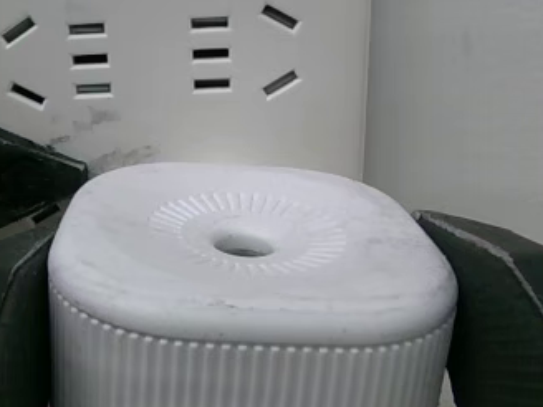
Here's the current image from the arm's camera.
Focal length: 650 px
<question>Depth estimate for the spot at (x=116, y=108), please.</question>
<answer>Close to 131 mm.</answer>
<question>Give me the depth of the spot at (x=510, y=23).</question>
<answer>142 mm or so.</answer>
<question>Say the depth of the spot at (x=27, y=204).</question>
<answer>126 mm or so.</answer>
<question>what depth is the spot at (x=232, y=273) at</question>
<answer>Its depth is about 80 mm.</answer>
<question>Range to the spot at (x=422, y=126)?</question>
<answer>It's about 156 mm away.</answer>
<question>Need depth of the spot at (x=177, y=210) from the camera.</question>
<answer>Looks like 101 mm.</answer>
